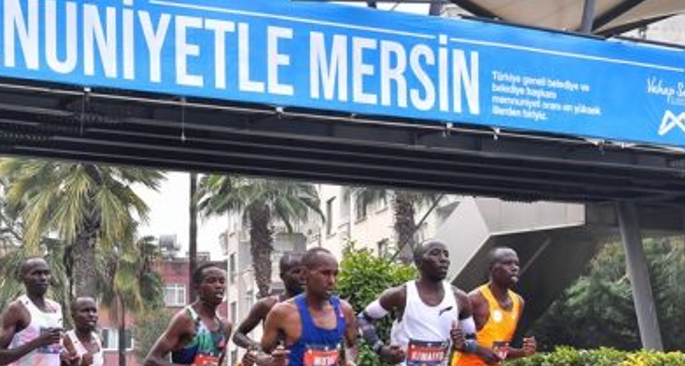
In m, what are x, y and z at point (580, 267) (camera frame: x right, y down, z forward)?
(5.52, 1.95, 43.61)

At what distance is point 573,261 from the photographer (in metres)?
43.5

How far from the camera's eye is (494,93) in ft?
96.0

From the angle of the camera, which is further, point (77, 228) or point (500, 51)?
point (77, 228)

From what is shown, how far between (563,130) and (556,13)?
263 inches

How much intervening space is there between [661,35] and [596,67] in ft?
92.6

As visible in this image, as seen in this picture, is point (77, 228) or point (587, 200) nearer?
point (587, 200)

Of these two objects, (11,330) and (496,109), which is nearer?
(11,330)

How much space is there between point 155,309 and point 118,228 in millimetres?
10793

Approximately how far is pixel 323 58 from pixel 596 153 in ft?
21.0

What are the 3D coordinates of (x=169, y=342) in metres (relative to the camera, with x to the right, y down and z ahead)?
(-1.01, 0.93, 10.85)

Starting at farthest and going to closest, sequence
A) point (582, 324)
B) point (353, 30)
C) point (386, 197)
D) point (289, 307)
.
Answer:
point (386, 197) > point (582, 324) > point (353, 30) > point (289, 307)

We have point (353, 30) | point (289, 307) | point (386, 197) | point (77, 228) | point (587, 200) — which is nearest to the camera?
point (289, 307)

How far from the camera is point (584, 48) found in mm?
30537

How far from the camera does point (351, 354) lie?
10738mm

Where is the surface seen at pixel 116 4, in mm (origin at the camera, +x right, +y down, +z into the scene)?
(-3070, -2429, 25354)

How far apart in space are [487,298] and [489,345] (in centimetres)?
30

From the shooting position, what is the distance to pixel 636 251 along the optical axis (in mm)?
39703

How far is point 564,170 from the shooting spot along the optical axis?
1332 inches

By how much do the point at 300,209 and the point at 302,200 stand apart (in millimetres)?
509

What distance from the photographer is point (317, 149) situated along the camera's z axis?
102ft

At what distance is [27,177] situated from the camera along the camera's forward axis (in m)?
47.0

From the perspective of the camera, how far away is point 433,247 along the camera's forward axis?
11286mm
